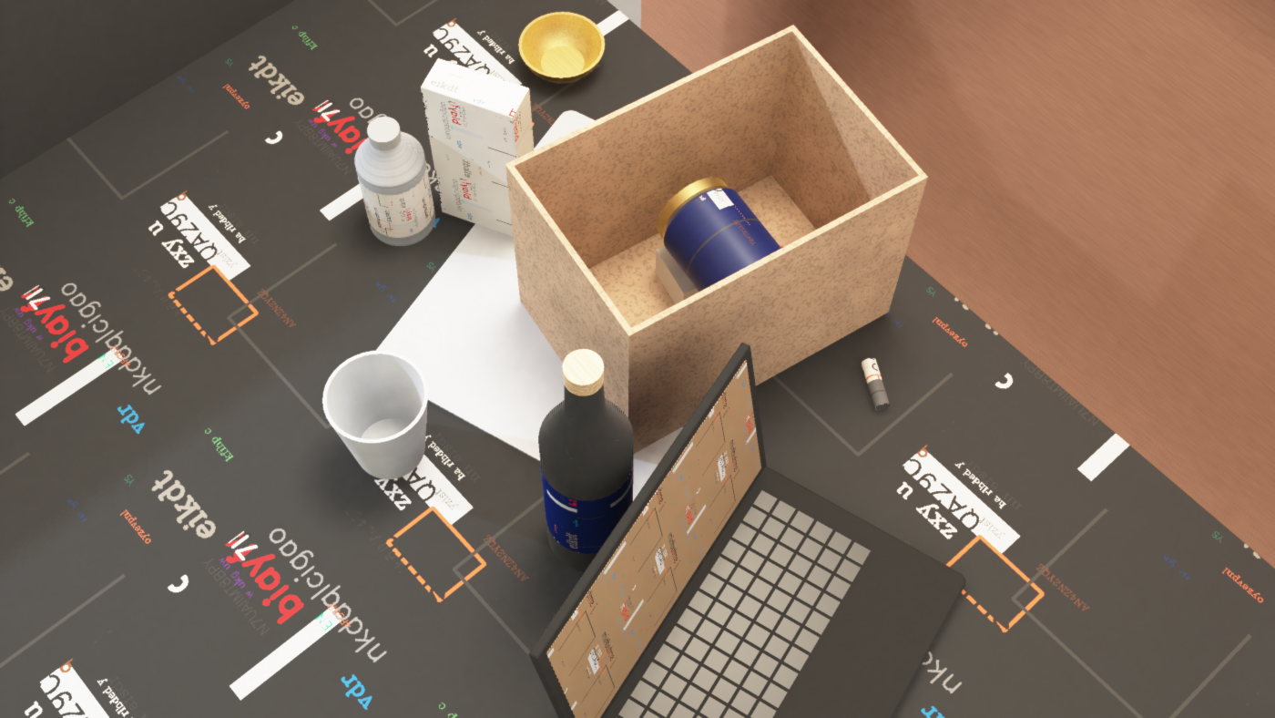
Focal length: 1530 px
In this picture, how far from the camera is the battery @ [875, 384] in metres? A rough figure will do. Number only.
1.4
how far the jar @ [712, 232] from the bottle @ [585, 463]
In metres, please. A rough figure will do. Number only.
0.3
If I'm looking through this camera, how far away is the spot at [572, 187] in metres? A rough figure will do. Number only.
1.4
